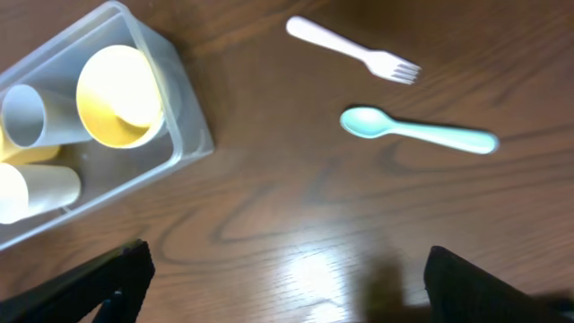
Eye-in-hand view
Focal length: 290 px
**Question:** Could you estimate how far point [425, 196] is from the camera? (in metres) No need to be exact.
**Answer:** 0.32 m

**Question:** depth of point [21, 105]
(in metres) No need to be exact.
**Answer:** 0.37 m

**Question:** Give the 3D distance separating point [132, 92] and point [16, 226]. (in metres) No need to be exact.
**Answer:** 0.24 m

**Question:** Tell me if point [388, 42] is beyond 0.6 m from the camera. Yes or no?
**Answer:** no

